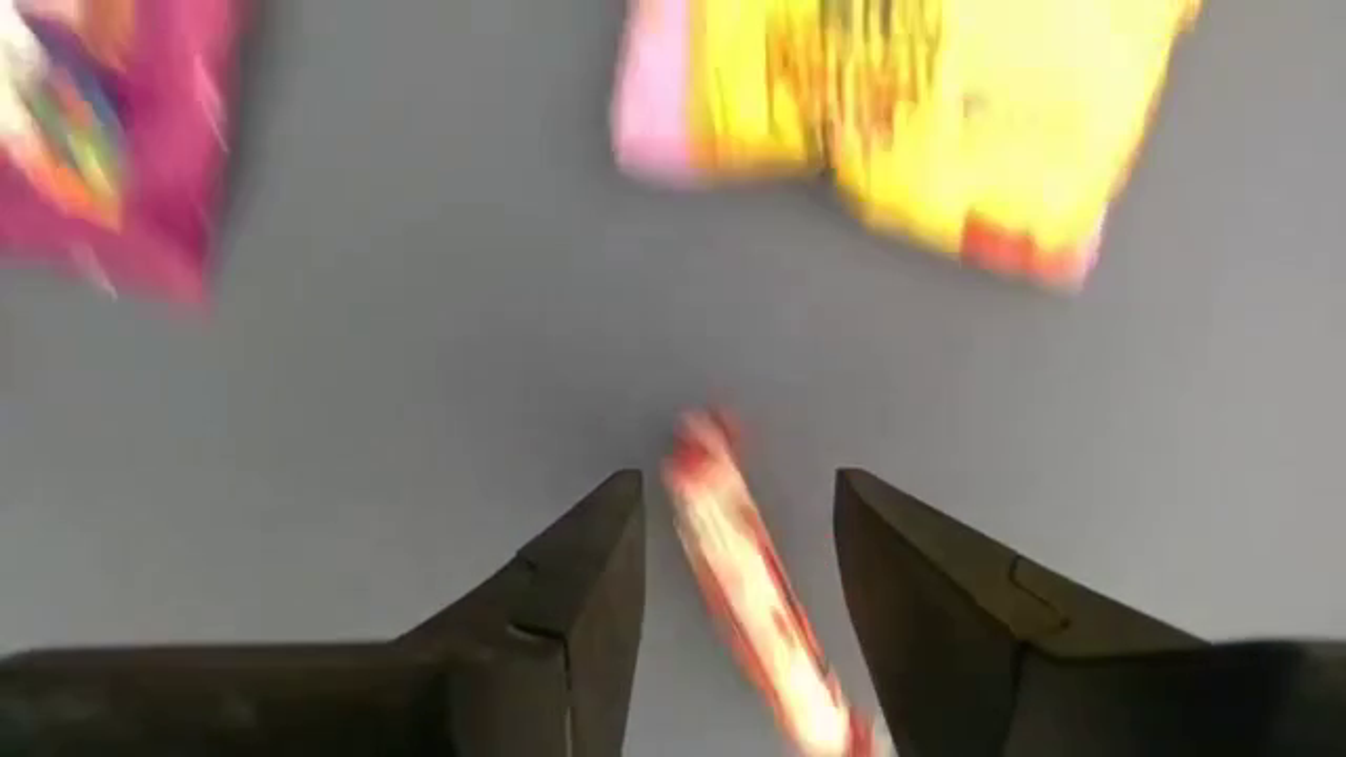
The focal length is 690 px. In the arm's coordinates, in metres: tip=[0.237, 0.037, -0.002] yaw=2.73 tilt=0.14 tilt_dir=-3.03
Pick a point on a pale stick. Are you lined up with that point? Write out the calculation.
Pale stick: at (751, 589)
Going straight down, the gripper lands at: (733, 477)
Error right in the picture: about 0.003 m
Error up in the picture: about -0.019 m
Picture right, in the arm's axes = (cos(yaw), sin(yaw)) = (cos(2.73), sin(2.73)) = (-0.916, 0.400)
Picture up, in the arm's axes = (-sin(yaw), cos(yaw)) = (-0.400, -0.916)
Move = error right * picture right + error up * picture up = 0.003 * (-0.916, 0.400) + (-0.019) * (-0.400, -0.916) = (0.005, 0.019) m
New position = tip + move = (0.237, 0.037) + (0.005, 0.019) = (0.242, 0.056) m
Length of the move = sqrt(0.005^2 + 0.019^2) = 0.01965 m
Lined up (within 0.02 m)? 0.01965 < 0.02, so yes
